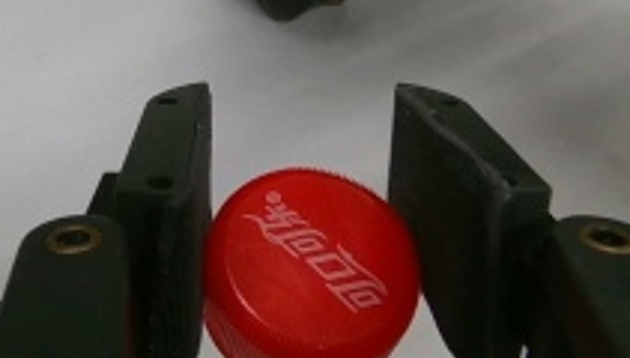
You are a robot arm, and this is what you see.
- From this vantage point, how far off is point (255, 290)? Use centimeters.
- ~7.7 cm
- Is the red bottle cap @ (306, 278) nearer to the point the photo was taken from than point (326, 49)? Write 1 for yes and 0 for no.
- 1
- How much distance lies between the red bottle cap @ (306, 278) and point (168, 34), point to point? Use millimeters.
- ~181 mm
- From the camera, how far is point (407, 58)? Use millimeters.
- ~268 mm
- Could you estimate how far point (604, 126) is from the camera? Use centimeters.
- ~28.4 cm
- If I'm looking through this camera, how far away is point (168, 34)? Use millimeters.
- ~239 mm
